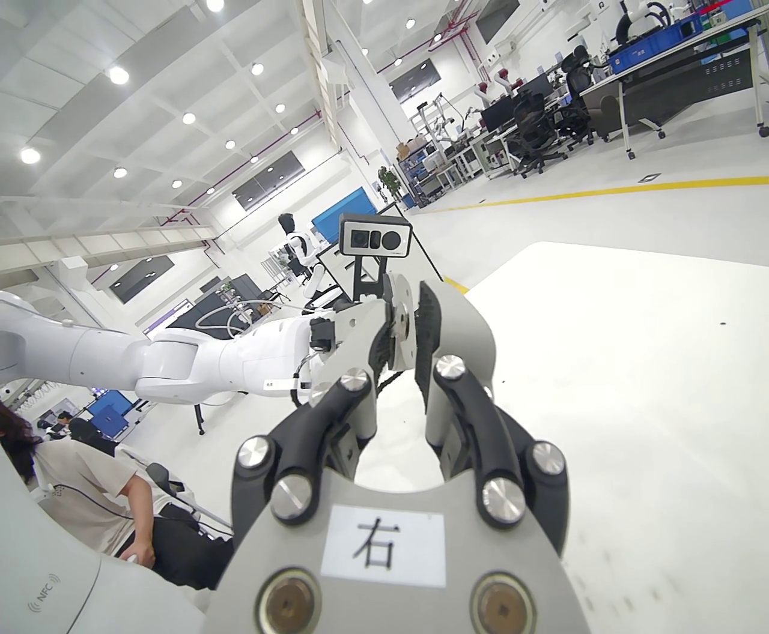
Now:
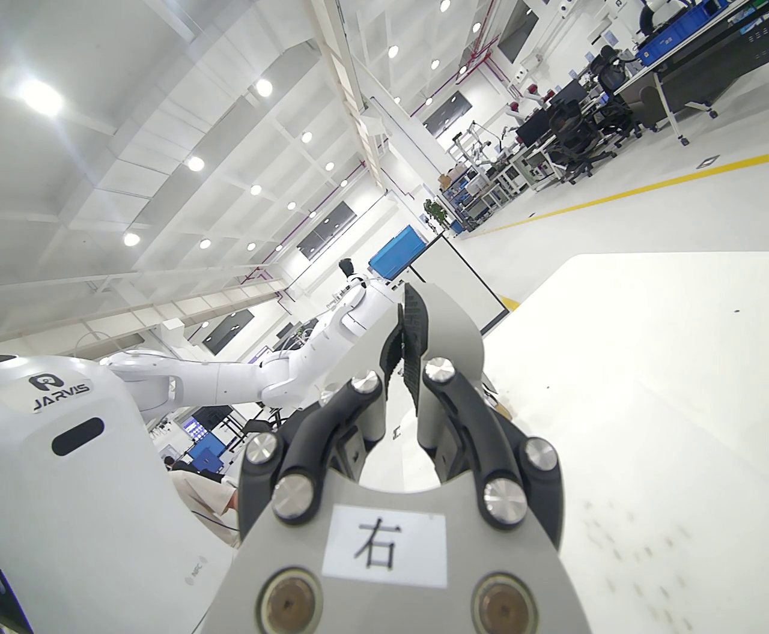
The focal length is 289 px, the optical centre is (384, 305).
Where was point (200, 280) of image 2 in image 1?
[112, 216]
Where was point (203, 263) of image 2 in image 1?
[117, 195]
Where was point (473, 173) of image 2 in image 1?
[432, 149]
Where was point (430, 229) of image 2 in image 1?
[381, 198]
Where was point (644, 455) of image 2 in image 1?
[619, 478]
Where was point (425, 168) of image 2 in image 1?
[385, 133]
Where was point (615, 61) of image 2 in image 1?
[585, 63]
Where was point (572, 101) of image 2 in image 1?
[539, 95]
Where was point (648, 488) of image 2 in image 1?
[624, 519]
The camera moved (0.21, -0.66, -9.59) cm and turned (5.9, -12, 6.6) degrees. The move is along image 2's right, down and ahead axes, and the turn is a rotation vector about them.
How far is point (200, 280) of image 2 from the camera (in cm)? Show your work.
In image 1: (112, 216)
Lens distortion: too large to triangulate
Estimated depth: about 582.6 cm
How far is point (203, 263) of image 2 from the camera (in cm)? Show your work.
In image 1: (117, 195)
Lens distortion: too large to triangulate
Estimated depth: about 558.4 cm
